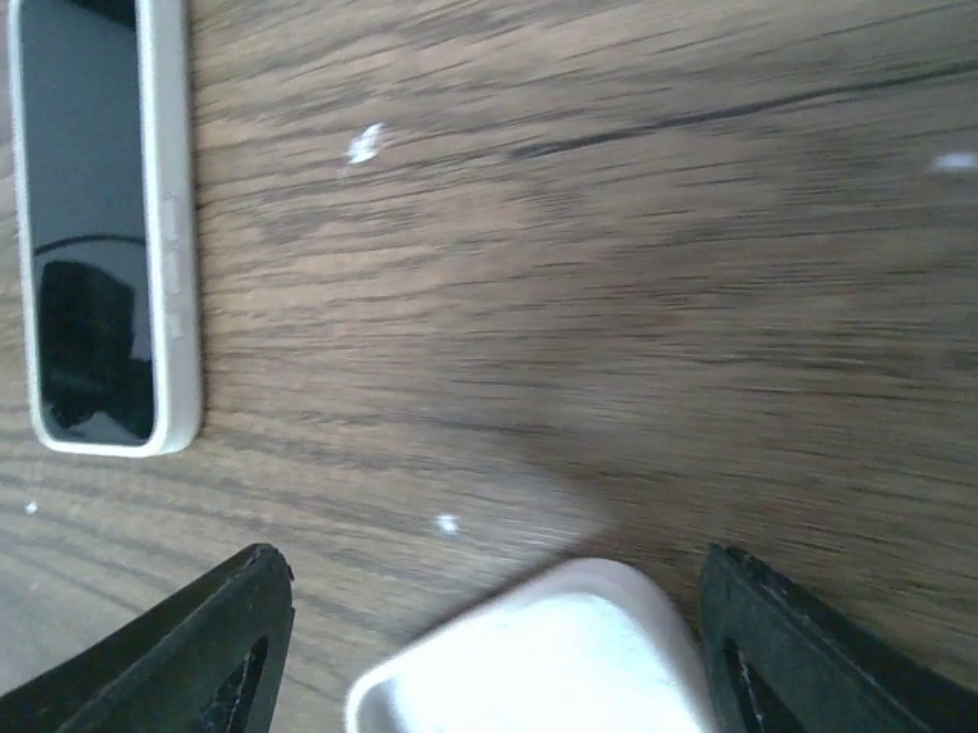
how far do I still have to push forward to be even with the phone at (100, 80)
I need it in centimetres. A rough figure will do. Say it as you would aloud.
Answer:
eleven centimetres
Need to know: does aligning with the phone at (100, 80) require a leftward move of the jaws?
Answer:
yes
